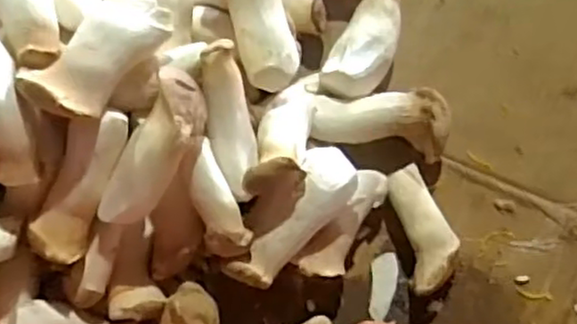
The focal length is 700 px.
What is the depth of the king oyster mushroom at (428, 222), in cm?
51.4
